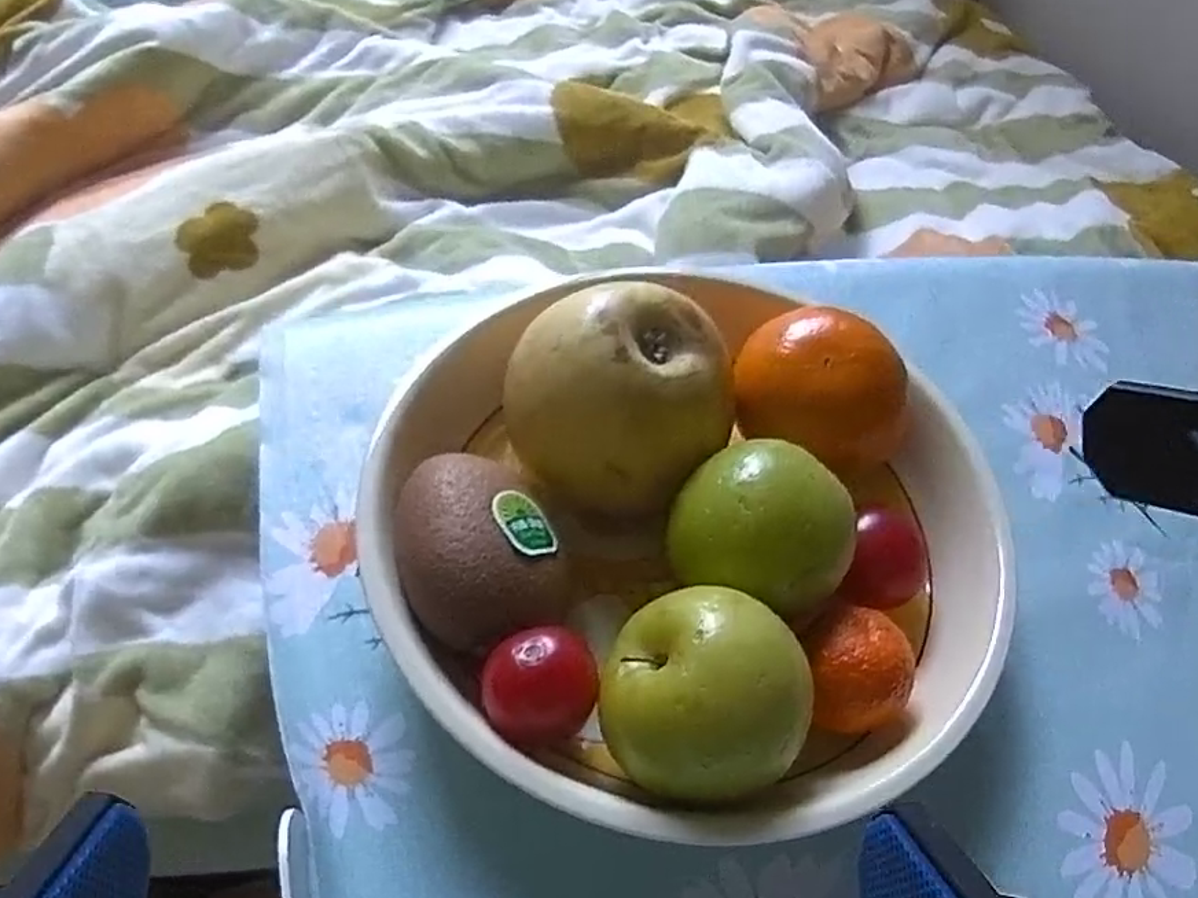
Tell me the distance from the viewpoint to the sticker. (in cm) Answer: Maybe 22.6 cm.
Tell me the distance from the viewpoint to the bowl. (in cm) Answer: Maybe 27.0 cm.
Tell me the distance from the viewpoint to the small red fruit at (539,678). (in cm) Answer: Maybe 20.3 cm.
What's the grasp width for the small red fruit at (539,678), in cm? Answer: I'd estimate 2.9 cm.
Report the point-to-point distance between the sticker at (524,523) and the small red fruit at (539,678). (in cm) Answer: Approximately 4.5 cm.
